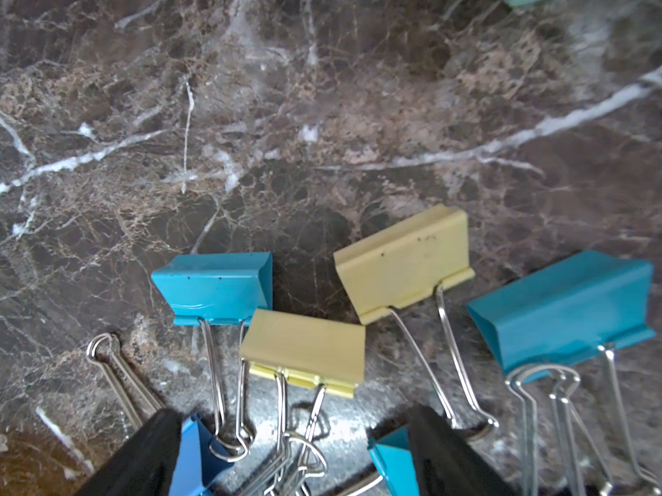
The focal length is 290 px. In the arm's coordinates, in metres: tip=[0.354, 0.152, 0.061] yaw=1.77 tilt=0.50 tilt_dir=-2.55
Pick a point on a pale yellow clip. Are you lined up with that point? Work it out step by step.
Pale yellow clip: pixel (314, 350)
Spot straight below the gripper: (309, 375)
Error right in the image ≈ 0.004 m
Error up in the image ≈ 0.016 m
Image right, in the arm's axes = (cos(yaw), sin(yaw)) = (cos(1.77), sin(1.77)) = (-0.198, 0.980)
Image up, in the arm's axes = (-sin(yaw), cos(yaw)) = (-0.980, -0.198)
Move = error right × image right + error up × image up = 0.004 × (-0.198, 0.980) + 0.016 × (-0.980, -0.198) = (-0.016, 0.001) m
New position = tip + move = (0.354, 0.152) + (-0.016, 0.001) = (0.338, 0.153) m
Distance to move = √((-0.016)² + 0.001²) = 0.016 m
Lined up (within 0.02 m)? 0.016 < 0.02, so yes
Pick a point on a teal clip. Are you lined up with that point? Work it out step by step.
Teal clip: pixel (577, 306)
Spot straight below the gripper: (309, 375)
Error right in the image ≈ 0.096 m
Error up in the image ≈ 0.037 m
Image right, in the arm's axes = (cos(yaw), sin(yaw)) = (cos(1.77), sin(1.77)) = (-0.198, 0.980)
Image up, in the arm's axes = (-sin(yaw), cos(yaw)) = (-0.980, -0.198)
Move = error right × image right + error up × image up = 0.096 × (-0.198, 0.980) + 0.037 × (-0.980, -0.198) = (-0.055, 0.087) m
New position = tip + move = (0.354, 0.152) + (-0.055, 0.087) = (0.299, 0.239) m
Distance to move = √((-0.055)² + 0.087²) = 0.103 m
Lined up (within 0.02 m)? 0.103 ≥ 0.02, so no
